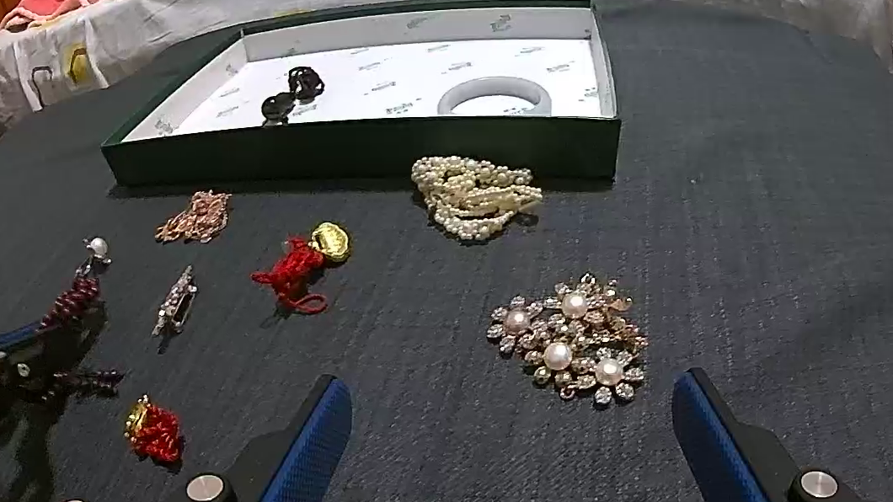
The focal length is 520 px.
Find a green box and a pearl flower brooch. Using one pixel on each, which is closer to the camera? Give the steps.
Green box: pixel (371, 157), depth ≈ 24.9 cm
Pearl flower brooch: pixel (574, 338), depth ≈ 17.1 cm
Compare the depths: 17.1 < 24.9
Answer: pearl flower brooch
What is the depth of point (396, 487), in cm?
14.2
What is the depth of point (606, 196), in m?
0.243
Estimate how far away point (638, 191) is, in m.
0.244
